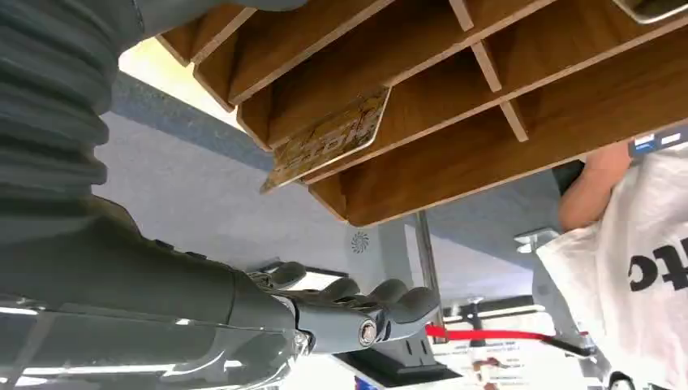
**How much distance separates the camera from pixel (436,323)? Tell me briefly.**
1.74m or so.

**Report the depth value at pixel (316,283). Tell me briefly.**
Somewhere near 3.79m.

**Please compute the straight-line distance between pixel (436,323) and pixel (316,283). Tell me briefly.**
That's roughly 2.21m.

